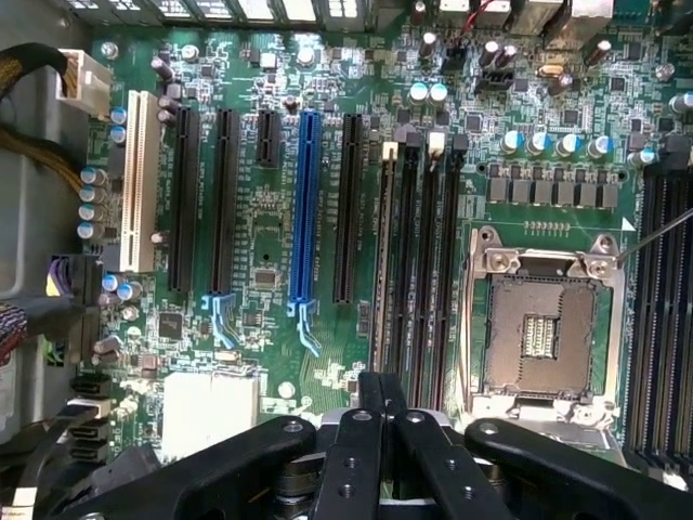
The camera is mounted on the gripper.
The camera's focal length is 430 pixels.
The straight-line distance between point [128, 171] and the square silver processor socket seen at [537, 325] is 0.208 m.
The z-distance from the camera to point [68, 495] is 0.197 m.
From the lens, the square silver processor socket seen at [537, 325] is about 0.204 m away.
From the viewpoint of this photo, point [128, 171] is 0.200 m away.
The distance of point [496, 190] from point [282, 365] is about 0.134 m.
